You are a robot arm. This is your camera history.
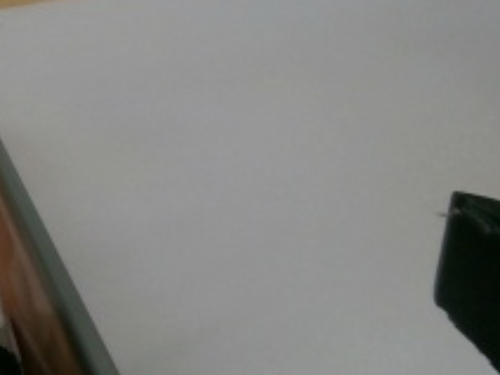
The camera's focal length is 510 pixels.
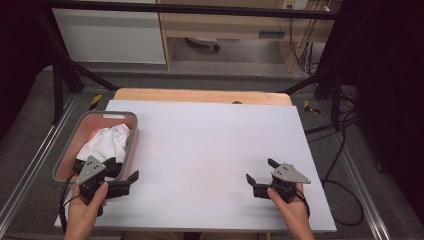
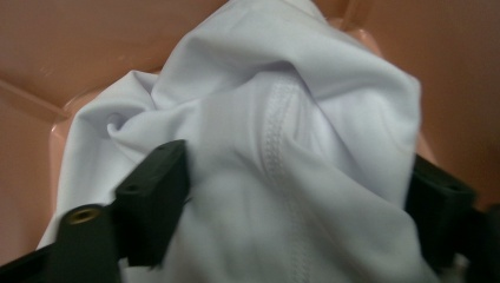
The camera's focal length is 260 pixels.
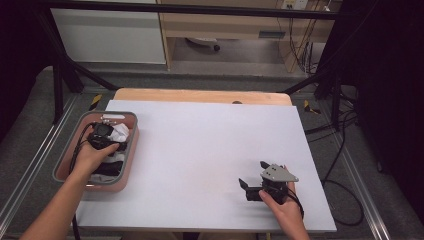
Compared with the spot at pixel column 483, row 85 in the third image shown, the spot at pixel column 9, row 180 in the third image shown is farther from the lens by 2.5 centimeters.
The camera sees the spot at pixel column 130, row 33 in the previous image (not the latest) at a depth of 11.4 centimeters.
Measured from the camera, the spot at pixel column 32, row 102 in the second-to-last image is 11.8 centimeters away.
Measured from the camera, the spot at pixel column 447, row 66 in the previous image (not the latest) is 9.4 centimeters away.
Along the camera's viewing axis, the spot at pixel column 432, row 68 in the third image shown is 10.0 centimeters out.
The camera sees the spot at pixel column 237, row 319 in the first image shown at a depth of 22.2 centimeters.
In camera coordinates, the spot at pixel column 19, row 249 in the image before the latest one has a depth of 10.5 centimeters.
